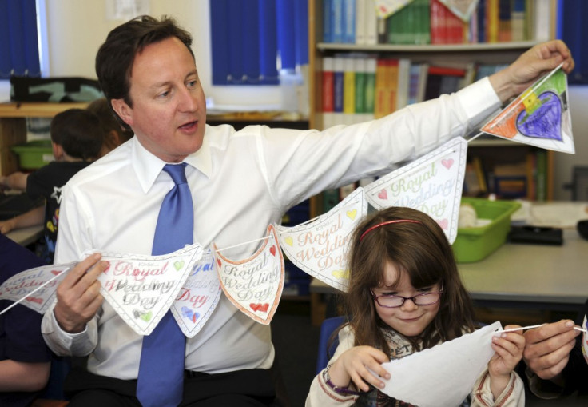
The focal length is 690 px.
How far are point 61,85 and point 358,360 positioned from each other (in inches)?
117

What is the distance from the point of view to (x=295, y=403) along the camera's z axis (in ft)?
9.36

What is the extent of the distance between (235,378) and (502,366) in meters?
0.64

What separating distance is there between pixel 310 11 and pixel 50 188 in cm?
160

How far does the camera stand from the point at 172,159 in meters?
1.74

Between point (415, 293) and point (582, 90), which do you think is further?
point (582, 90)

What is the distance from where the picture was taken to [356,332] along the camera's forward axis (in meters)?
1.54

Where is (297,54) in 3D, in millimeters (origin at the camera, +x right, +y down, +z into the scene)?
(21, -876, 4051)

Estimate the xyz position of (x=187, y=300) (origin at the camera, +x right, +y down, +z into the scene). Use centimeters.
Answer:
(-25, 23, 162)

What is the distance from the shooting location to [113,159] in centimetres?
175

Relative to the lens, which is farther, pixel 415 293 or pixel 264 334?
pixel 264 334

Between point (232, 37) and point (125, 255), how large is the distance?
2713 mm

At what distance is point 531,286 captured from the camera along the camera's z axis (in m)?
2.03

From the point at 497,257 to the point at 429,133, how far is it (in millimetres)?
853

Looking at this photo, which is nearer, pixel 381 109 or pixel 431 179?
pixel 431 179

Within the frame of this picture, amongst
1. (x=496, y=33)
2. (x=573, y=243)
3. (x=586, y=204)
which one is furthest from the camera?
(x=496, y=33)

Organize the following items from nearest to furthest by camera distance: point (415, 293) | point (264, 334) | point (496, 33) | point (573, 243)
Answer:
point (415, 293) < point (264, 334) < point (573, 243) < point (496, 33)

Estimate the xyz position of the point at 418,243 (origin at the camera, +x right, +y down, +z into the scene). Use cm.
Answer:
(27, 9, 151)

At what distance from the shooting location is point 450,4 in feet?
11.8

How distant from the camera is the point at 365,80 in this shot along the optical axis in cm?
375

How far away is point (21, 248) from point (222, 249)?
1.65ft

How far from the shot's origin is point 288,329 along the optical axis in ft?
12.1

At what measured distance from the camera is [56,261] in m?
1.70
